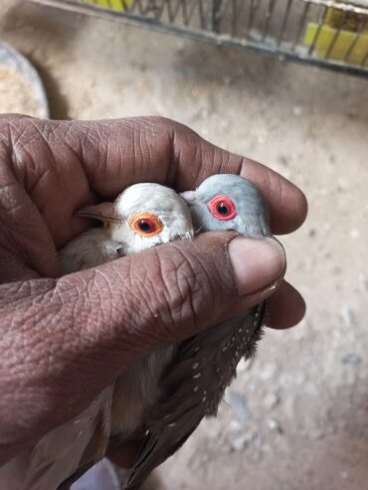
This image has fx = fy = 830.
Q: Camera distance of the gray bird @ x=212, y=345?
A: Approximately 0.267m
